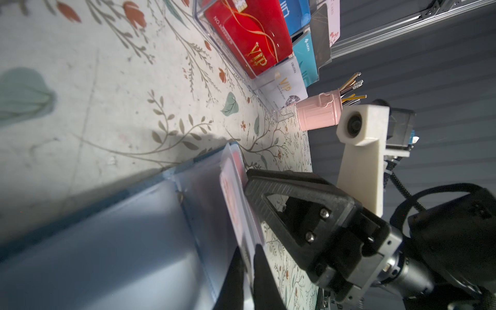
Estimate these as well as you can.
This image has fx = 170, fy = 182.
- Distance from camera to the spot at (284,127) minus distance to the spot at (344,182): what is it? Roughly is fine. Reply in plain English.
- Subtracting the depth of the spot at (344,182) from that of the spot at (284,127) gives 0.17 m.
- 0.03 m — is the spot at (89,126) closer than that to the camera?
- no
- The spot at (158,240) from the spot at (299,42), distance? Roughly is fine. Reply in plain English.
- Taking depth into account, the spot at (158,240) and the spot at (299,42) are 0.22 m apart.
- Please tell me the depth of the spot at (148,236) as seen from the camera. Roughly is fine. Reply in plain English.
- The spot at (148,236) has a depth from the camera of 0.08 m.
